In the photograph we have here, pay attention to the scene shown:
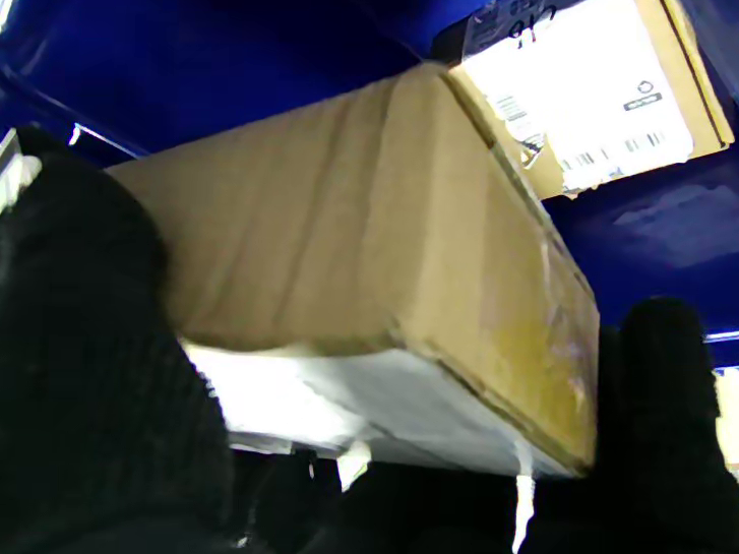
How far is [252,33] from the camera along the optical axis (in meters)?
0.24

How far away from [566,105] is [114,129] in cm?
19.0

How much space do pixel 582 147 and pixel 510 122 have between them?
4.0 centimetres

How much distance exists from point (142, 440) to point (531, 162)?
26.8cm

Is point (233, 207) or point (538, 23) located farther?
point (538, 23)

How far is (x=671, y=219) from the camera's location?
27.2 cm

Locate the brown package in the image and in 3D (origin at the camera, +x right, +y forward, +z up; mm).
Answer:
(378,259), at (1, 66, 2)

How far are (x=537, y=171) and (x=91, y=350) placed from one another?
273 mm

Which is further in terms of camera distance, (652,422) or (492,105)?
(492,105)

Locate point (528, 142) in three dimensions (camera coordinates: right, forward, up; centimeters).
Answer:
(8.3, 28.4, 6.9)

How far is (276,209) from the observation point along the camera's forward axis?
0.266 feet

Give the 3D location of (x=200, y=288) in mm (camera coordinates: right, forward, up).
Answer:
(-24, 83, -2)

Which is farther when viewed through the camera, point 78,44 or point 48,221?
point 78,44

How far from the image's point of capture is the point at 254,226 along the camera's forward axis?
0.270ft

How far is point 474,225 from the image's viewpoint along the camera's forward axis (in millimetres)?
74

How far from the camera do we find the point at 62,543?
0.06 metres

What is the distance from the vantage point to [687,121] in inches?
9.63

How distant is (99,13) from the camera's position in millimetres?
195
